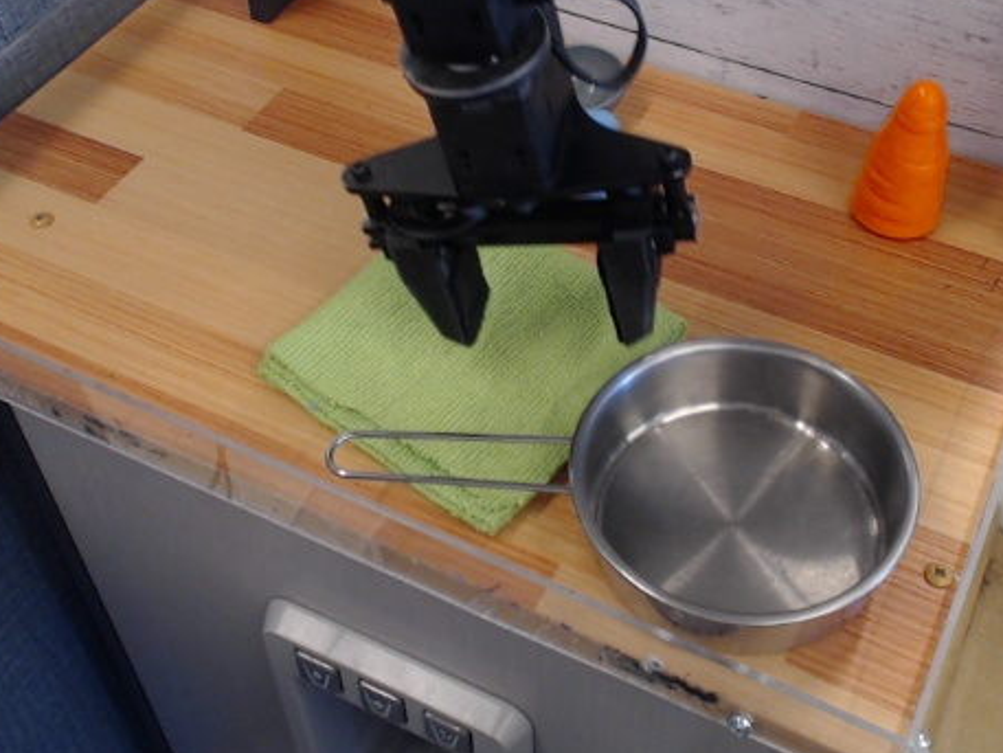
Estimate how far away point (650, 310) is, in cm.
40.0
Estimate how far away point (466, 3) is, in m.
0.327
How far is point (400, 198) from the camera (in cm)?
39.8
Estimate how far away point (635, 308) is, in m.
0.398
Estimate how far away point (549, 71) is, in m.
0.373
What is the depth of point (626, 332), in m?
0.408
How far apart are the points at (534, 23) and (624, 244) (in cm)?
6.9
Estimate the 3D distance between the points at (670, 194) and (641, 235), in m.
0.014
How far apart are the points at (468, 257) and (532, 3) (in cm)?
11.2
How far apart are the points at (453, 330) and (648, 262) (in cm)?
7.4
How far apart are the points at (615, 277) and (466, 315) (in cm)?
5.8
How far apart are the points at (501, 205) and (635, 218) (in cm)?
3.8
